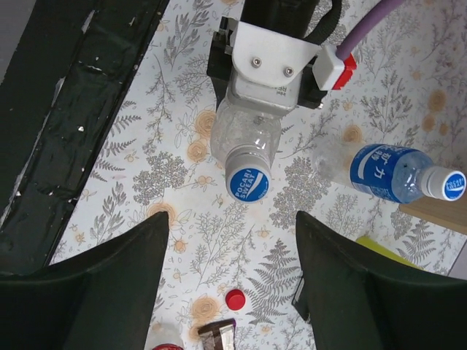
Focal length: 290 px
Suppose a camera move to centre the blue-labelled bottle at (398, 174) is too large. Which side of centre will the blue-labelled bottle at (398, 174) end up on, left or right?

left

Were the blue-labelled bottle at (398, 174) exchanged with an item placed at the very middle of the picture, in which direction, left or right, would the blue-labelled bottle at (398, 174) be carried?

left

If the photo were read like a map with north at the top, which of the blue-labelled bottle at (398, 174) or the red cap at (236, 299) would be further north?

the blue-labelled bottle

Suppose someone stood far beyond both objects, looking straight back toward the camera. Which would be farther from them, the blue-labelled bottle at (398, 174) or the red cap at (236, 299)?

the blue-labelled bottle

